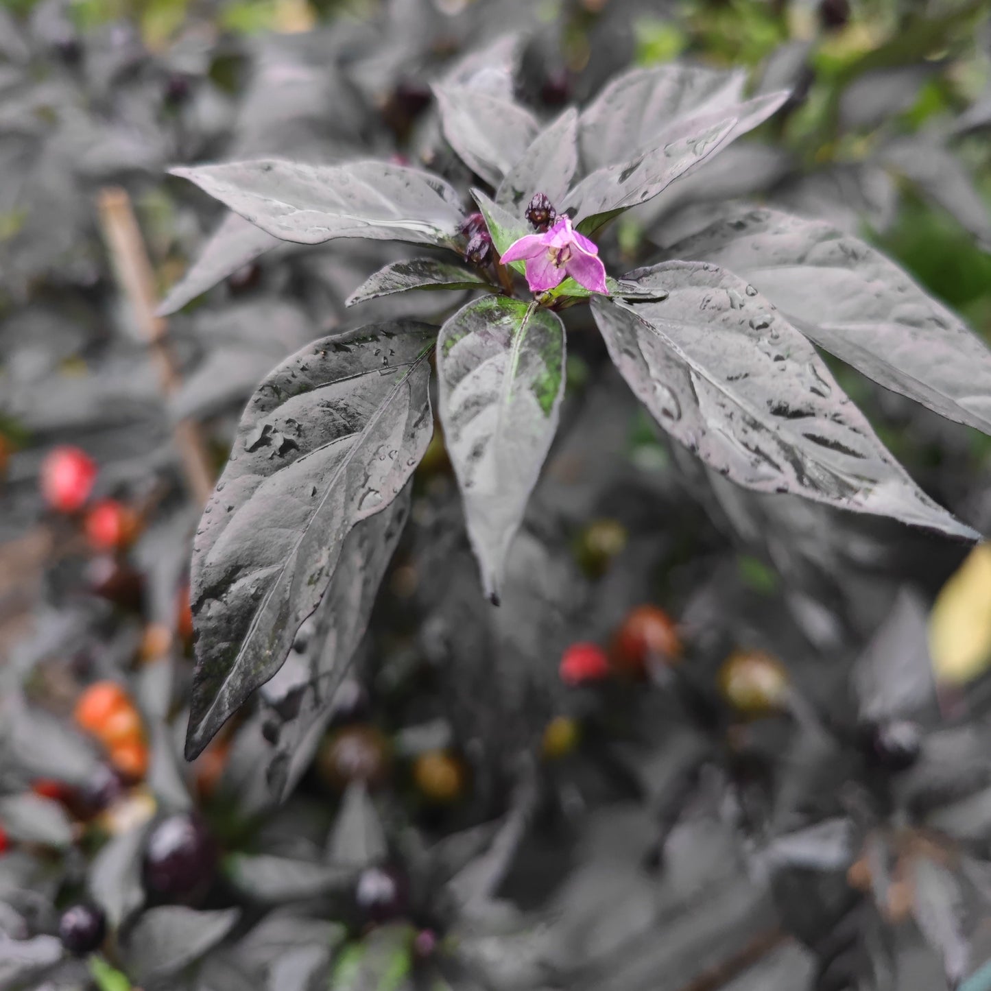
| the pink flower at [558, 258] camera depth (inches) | 7 |
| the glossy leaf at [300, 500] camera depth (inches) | 7 |
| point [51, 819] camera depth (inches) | 10 |
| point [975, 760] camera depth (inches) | 11 |
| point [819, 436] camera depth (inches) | 7 |
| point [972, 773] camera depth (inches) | 10 |
